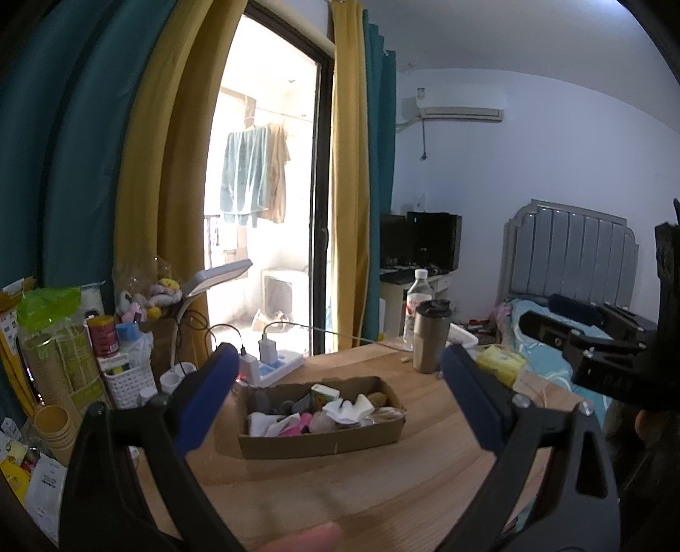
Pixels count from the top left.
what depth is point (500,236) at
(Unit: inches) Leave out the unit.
76.1

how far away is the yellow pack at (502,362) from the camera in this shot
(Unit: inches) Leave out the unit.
19.6

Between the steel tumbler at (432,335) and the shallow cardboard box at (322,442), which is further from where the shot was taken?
steel tumbler

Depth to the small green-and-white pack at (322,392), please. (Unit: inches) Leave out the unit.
16.3

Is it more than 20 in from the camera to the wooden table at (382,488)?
No

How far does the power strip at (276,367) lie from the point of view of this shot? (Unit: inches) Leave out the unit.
22.0

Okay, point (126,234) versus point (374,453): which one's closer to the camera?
point (374,453)

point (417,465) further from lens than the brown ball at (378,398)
No

